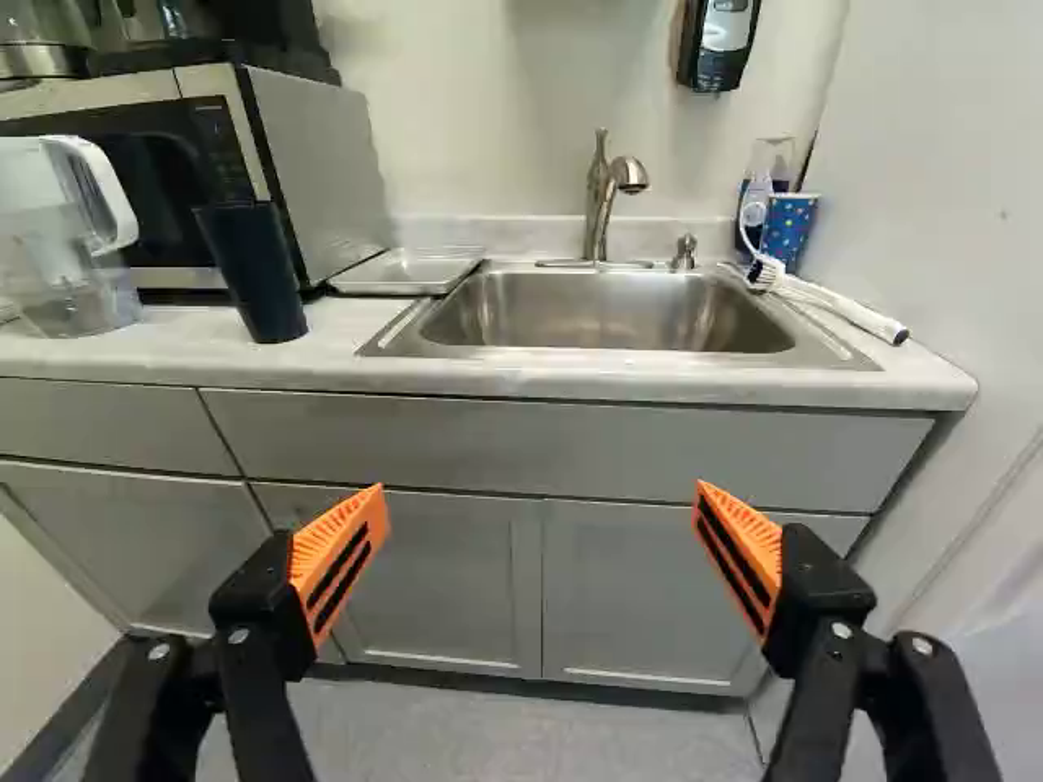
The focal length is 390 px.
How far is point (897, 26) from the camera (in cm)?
48.9
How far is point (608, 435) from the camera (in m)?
0.449
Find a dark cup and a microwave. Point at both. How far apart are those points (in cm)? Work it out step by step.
Dark cup: at (256, 276), depth ≈ 44.2 cm
Microwave: at (320, 160), depth ≈ 59.1 cm
Offset across the image ≈ 23.2 cm
Depth offset = 59.1 − 44.2 = 14.9 cm
Straight-line distance = √(offset across the image² + depth offset²) = √(23.2² + 14.9²) = 27.6 cm
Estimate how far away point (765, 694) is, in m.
0.706
